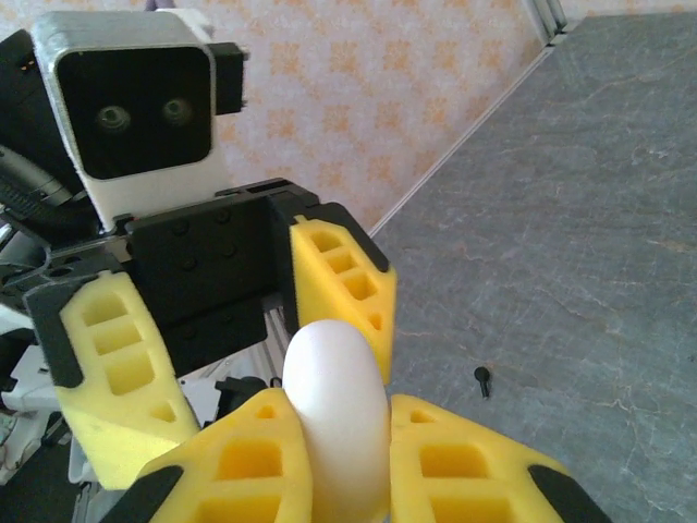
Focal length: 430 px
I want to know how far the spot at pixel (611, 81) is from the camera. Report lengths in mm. Roughly 577 millimeters from the viewpoint.
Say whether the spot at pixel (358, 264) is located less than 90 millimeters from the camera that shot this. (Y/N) N
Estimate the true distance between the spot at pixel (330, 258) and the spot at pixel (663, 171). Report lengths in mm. Close to 467 millimeters.
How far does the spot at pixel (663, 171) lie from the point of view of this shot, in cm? Looks like 45.2 centimeters.
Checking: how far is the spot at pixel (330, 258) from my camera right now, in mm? 146 millimeters or so.
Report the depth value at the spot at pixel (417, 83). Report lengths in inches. About 29.1 inches from the camera.
